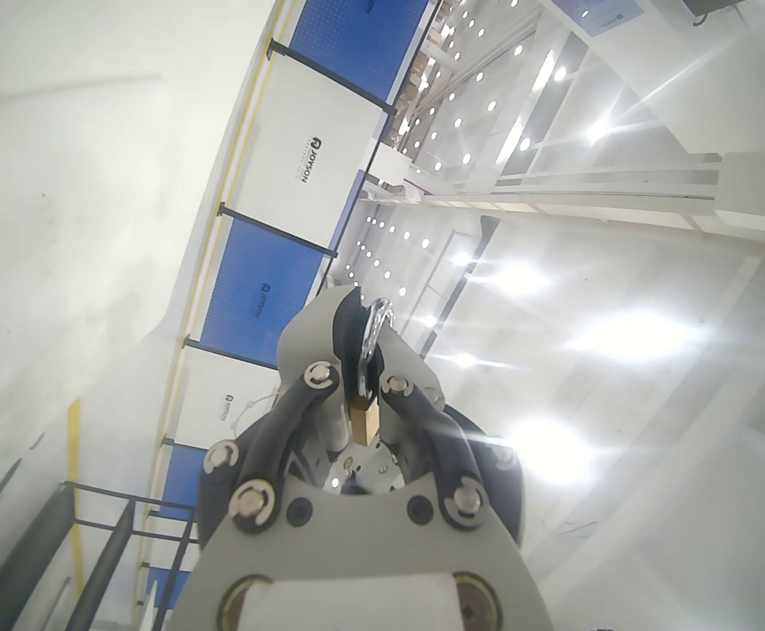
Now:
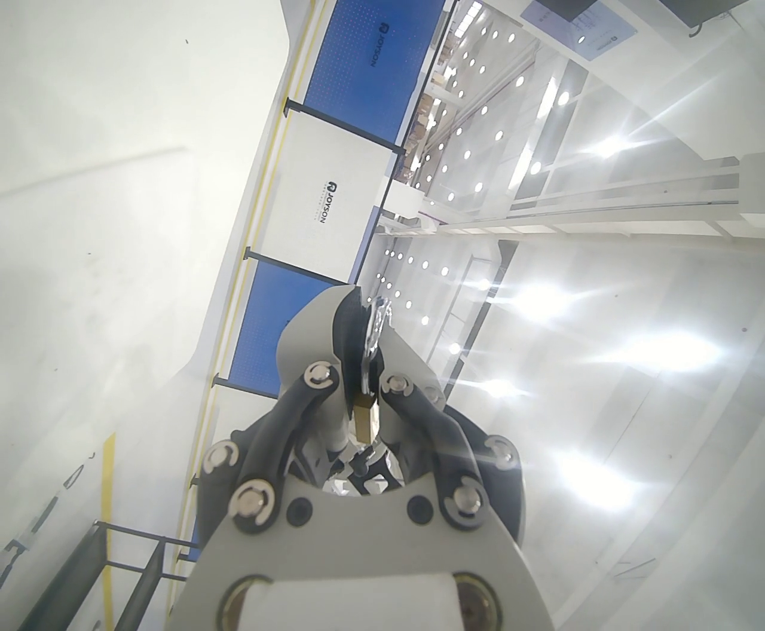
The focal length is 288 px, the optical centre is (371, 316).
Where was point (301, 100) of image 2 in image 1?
[287, 43]
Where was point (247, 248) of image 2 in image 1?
[222, 204]
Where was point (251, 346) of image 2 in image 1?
[224, 309]
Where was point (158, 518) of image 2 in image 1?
[128, 477]
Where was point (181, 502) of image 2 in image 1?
[152, 461]
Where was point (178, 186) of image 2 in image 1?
[150, 122]
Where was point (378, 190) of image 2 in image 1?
[364, 153]
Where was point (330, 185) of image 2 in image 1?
[314, 141]
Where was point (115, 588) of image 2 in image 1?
[85, 545]
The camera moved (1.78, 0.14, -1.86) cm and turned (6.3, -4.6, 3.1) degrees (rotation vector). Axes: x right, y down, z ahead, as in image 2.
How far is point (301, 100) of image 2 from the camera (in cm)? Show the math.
In image 1: (287, 43)
Lens distortion: too large to triangulate
Depth ≈ 256.2 cm
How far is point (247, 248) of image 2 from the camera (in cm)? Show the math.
In image 1: (222, 204)
Lens distortion: small
Without the rotation = (222, 204) rotated by (-6.3, 4.6, -3.1) degrees = (250, 249)
Shift in x = 250 - 247 = 3 px, too small to triangulate
Depth ≈ 295.3 cm
